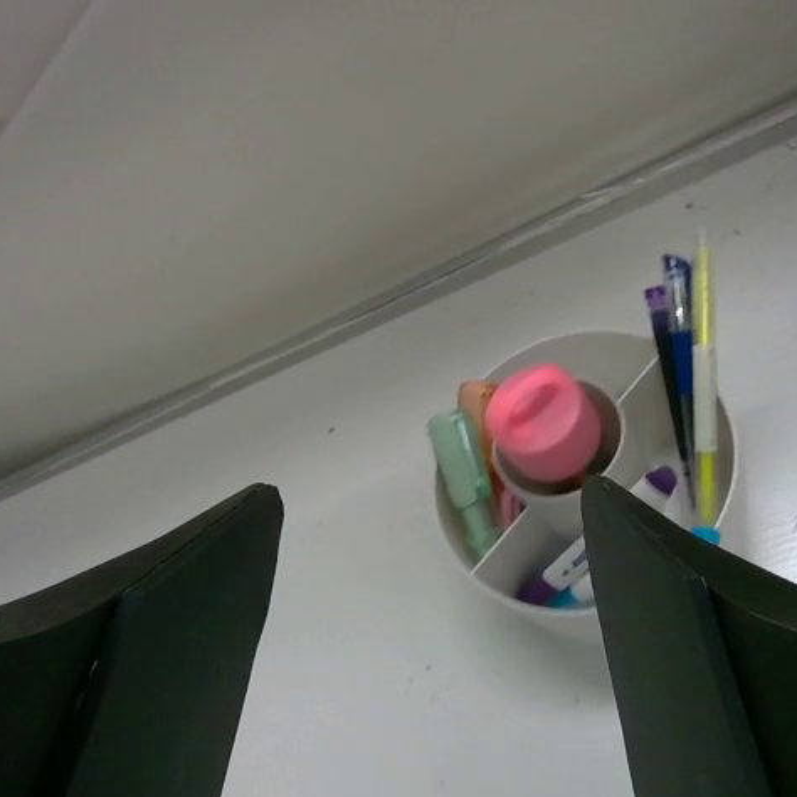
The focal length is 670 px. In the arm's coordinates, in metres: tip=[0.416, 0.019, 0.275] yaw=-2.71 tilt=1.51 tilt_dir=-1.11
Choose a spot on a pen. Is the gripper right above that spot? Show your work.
Pen: pixel (453, 432)
Going straight down, the gripper lands at: (658, 708)
Error right in the picture ~ -0.057 m
Error up in the picture ~ 0.113 m
Picture right, in the arm's axes = (cos(yaw), sin(yaw)) = (cos(-2.71), sin(-2.71)) = (-0.908, -0.418)
Picture up, in the arm's axes = (-sin(yaw), cos(yaw)) = (0.418, -0.908)
Move = error right * picture right + error up * picture up = -0.057 * (-0.908, -0.418) + 0.113 * (0.418, -0.908) = (0.099, -0.079) m
Target = tip + move = (0.416, 0.019) + (0.099, -0.079) = (0.515, -0.060) m
Distance to move = sqrt(0.099**2 + (-0.079)**2) = 0.127 m
Lined up (within 0.02 m)? 0.127 >= 0.02, so no
